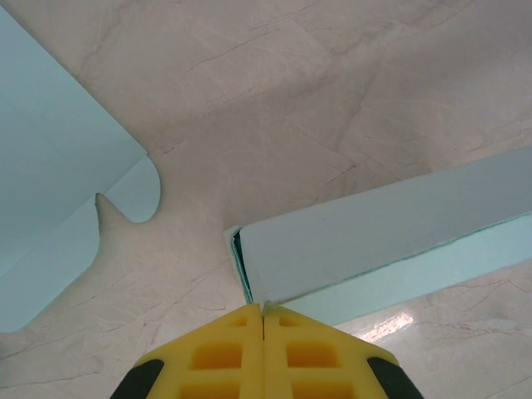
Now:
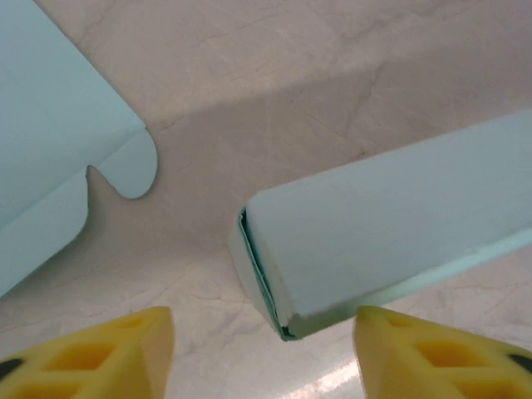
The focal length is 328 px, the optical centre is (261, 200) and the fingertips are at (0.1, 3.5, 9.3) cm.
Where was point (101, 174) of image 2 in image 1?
[109, 201]
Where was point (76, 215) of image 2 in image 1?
[90, 242]
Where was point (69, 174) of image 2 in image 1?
[79, 202]
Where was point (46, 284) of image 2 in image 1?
[67, 304]
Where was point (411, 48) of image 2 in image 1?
[399, 59]
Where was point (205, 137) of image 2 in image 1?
[204, 159]
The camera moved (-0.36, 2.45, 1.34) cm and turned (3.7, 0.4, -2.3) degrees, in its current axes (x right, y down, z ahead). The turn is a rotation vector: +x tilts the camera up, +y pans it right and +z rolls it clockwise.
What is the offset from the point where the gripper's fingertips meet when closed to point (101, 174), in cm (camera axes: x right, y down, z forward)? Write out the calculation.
Match in image 1: (109, 201)
Lens distortion: small
With the camera's turn undone = (109, 201) rotated by (-3.7, -0.4, 2.3) degrees = (106, 216)
Shift in y = 216 - 174 = 42 px
Pixels from centre = 216 - 200 = 16 px
Depth = (focal length * move down - pixels from centre * move ahead) / shift = (328 * 2.45 - 16 * 1.34) / 42 = (803.6 - 21.44) / 42 = 782.16 / 42 = 18.6 cm
Right of the camera = (x - centre x) * depth / focal length = (101 - 261) * 18.6 / 328 = -9.1 cm
Down from the camera = (y - centre y) * depth / focal length = (174 - 200) * 18.6 / 328 = -1.5 cm
From the fingertips = (right, down, depth) - fingertips = (-9.1, -1.5, 18.6) - (0.1, 3.5, 9.3) = (-9.2, -5.0, 9.3) cm
Between the fingers? no
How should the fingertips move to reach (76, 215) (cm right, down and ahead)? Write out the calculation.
Match in image 1: (90, 242)
Lens distortion: small
With the camera's turn undone = (90, 242) rotated by (-3.7, -0.4, 2.3) degrees = (83, 257)
Shift in y = 257 - 215 = 42 px
Pixels from centre = 257 - 200 = 57 px
Depth = (focal length * move down - pixels from centre * move ahead) / shift = (328 * 2.45 - 57 * 1.34) / 42 = (803.6 - 76.38) / 42 = 727.22 / 42 = 17.3 cm
Right of the camera = (x - centre x) * depth / focal length = (76 - 261) * 17.3 / 328 = -9.8 cm
Down from the camera = (y - centre y) * depth / focal length = (215 - 200) * 17.3 / 328 = 0.8 cm
From the fingertips = (right, down, depth) - fingertips = (-9.8, 0.8, 17.3) - (0.1, 3.5, 9.3) = (-9.9, -2.7, 8.0) cm
Between the fingers? no
